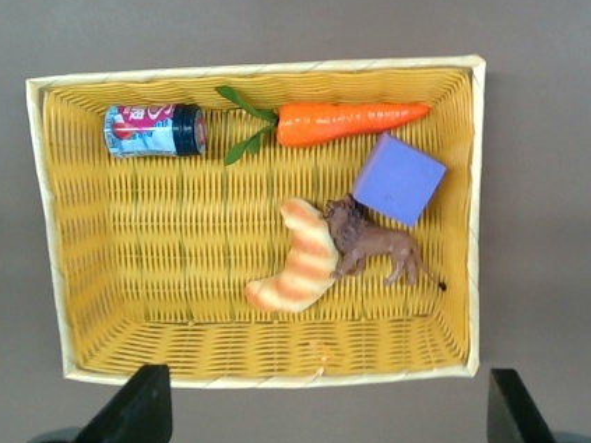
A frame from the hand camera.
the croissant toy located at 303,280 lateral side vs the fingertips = Left
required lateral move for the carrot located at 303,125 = Left
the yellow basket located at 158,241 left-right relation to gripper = Left
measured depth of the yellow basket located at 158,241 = 54.0 cm
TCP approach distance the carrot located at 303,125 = 34.0 cm
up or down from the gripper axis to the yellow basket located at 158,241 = Down
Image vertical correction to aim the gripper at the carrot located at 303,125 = Up
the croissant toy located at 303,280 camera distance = 51.3 cm
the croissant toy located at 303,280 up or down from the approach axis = Down
